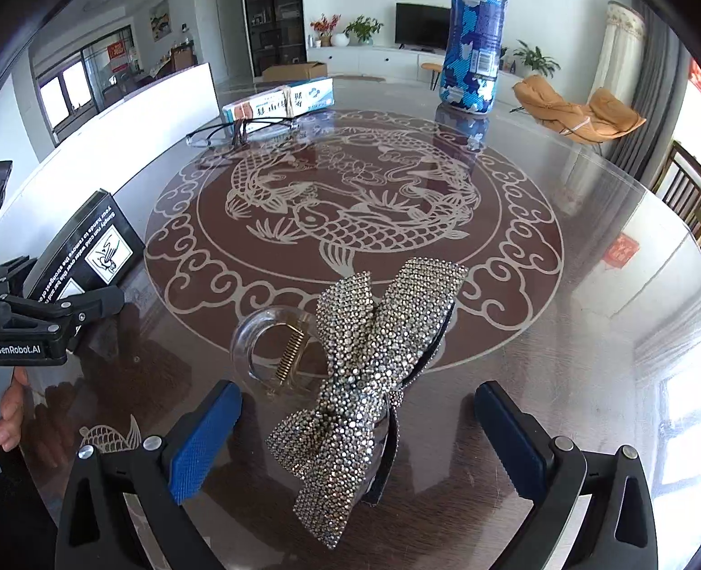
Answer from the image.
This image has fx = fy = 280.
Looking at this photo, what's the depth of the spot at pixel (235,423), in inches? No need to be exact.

4 in

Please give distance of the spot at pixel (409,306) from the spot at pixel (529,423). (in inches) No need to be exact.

2 in

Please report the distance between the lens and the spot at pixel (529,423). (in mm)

68 mm

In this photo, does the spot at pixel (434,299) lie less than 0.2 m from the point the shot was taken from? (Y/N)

Y

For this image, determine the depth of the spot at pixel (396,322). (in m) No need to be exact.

0.07 m

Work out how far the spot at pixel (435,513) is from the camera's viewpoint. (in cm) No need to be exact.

8 cm

